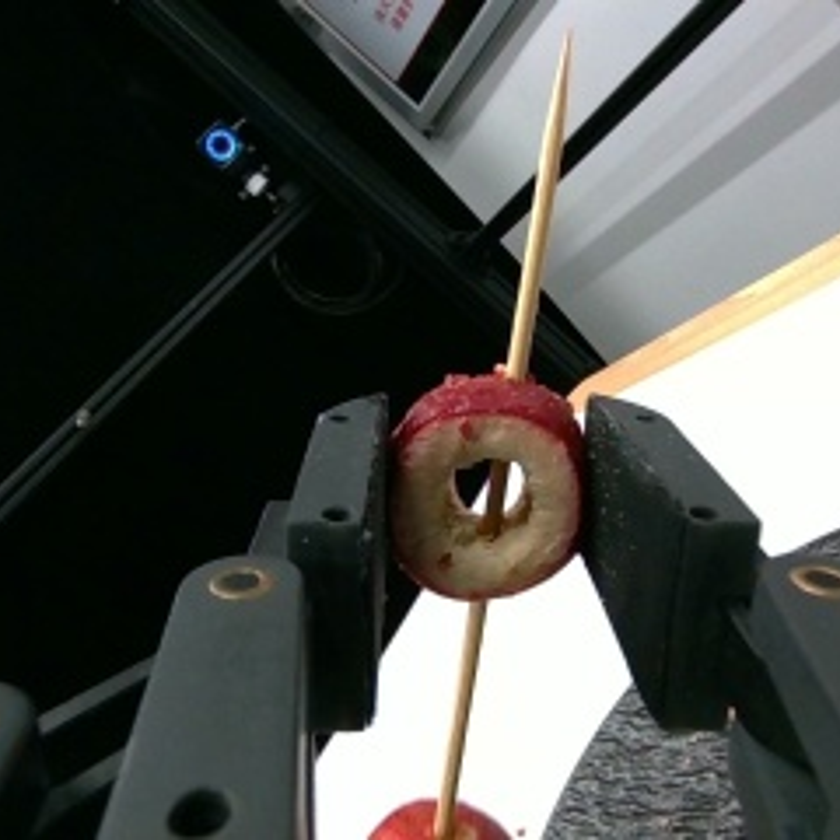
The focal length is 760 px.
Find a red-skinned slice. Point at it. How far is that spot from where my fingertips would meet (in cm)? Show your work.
Where the fingertips would meet: pixel (485, 463), depth ≈ 11.2 cm
Red-skinned slice: pixel (484, 418), depth ≈ 9.8 cm
Ahead = object depth - fingertip depth = 9.8 - 11.2 = -1.4 cm
Right of the fingertips ≈ -0.1 cm
Down from the fingertips ≈ -0.7 cm
Distance = √(ahead² + right² + down²) = √((-1.4)² + (-0.1)² + (-0.7)²) = 1.6 cm
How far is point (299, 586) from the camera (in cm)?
7.0
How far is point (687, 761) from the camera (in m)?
0.222
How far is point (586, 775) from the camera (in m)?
0.243
